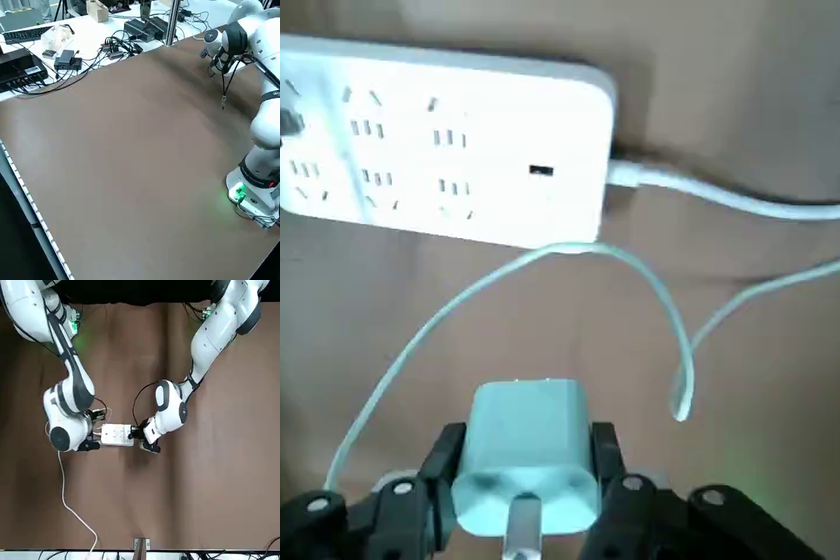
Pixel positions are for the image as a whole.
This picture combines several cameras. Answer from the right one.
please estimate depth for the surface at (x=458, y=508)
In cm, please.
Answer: 12.9 cm
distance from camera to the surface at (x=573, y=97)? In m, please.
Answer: 0.189 m
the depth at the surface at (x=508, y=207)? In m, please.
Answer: 0.227 m
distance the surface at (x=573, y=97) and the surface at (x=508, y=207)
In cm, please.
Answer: 6.4 cm
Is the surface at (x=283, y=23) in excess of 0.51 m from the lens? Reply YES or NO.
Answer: NO
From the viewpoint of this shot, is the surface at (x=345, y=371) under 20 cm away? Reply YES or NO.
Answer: NO
